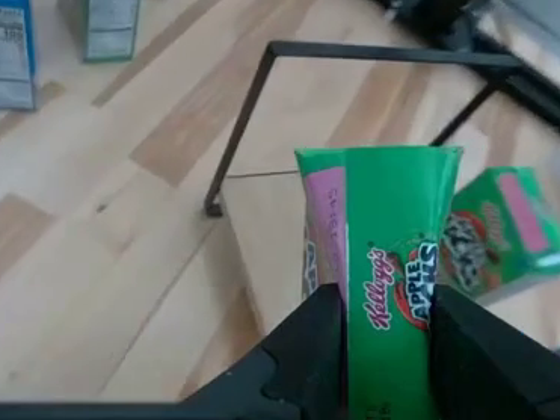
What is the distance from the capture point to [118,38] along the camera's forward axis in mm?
432

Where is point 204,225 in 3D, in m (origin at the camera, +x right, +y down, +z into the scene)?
(-0.060, 0.013, 0.406)

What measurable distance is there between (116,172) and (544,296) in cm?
44.1

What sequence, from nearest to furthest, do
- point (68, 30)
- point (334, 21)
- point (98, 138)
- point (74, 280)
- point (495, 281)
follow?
1. point (495, 281)
2. point (74, 280)
3. point (98, 138)
4. point (68, 30)
5. point (334, 21)

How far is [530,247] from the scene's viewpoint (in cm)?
27.3

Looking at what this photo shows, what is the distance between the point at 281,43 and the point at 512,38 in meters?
0.614

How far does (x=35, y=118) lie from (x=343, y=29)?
363 millimetres

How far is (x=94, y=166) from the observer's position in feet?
1.311

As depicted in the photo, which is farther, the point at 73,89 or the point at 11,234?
the point at 73,89

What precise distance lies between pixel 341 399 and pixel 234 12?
0.518m

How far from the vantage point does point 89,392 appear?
12.67 inches

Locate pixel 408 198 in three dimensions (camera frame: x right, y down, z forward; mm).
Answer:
(26, -2, 97)

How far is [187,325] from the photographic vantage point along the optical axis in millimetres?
363

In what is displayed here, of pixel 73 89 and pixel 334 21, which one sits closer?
pixel 73 89

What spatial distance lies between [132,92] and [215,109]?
7.3cm

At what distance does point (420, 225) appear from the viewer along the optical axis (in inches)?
3.78

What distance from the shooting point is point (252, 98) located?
29.2 cm

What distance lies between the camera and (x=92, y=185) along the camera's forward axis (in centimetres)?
39.2

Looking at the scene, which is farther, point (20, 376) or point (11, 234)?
point (11, 234)

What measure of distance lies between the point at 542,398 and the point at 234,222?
309 millimetres

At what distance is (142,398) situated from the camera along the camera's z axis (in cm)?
32.9

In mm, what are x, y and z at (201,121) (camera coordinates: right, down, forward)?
(-70, -80, 456)

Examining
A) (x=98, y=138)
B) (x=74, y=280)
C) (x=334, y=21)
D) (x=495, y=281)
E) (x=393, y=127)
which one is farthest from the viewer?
(x=334, y=21)
